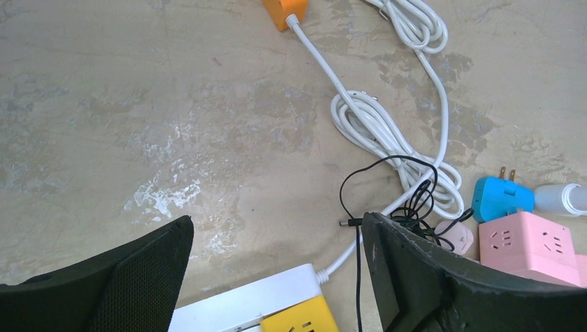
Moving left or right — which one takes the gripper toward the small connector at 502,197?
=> right
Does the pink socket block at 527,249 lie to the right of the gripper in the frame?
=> yes
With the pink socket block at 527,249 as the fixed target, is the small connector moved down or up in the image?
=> down
